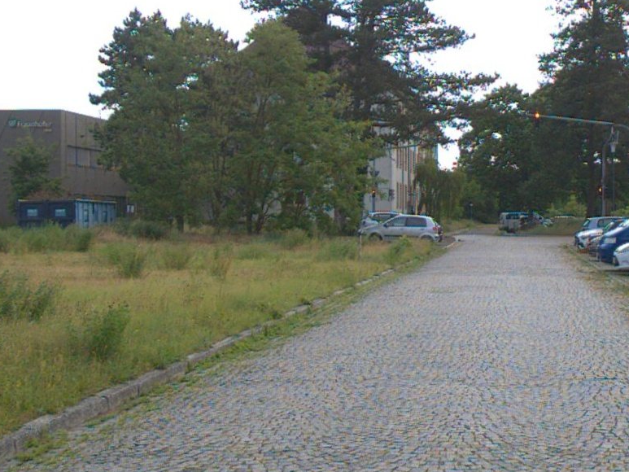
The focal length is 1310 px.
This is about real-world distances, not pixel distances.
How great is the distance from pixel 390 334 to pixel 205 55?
4583 cm

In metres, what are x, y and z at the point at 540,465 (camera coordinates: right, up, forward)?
(1.40, -1.36, 8.07)

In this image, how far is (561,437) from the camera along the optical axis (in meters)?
8.84

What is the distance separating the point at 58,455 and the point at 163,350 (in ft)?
15.2

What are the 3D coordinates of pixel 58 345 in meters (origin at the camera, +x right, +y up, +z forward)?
(-2.45, -1.00, 12.92)

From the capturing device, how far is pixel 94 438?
984 centimetres

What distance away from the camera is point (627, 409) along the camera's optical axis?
1012cm

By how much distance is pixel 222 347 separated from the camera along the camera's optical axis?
51.6 feet

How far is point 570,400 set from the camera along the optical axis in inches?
419

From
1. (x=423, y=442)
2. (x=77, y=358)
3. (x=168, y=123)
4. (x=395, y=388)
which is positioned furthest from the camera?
(x=168, y=123)

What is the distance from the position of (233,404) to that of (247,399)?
1.22 feet

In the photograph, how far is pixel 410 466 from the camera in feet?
26.6

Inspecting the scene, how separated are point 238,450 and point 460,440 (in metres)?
1.50

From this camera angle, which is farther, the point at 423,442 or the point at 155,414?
the point at 155,414

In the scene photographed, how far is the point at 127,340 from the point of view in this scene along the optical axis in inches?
526

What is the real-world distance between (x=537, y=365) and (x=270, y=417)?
379 centimetres

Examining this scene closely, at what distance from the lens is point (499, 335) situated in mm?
15976

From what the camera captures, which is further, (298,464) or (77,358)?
(77,358)

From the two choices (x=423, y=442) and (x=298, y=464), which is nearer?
(x=298, y=464)

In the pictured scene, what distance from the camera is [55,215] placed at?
2193 inches

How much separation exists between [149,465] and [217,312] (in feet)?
31.9

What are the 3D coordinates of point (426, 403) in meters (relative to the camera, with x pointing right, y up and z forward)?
(0.91, -1.29, 10.56)

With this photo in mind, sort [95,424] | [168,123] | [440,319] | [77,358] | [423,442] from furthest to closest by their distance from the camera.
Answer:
[168,123] > [440,319] > [77,358] > [95,424] > [423,442]
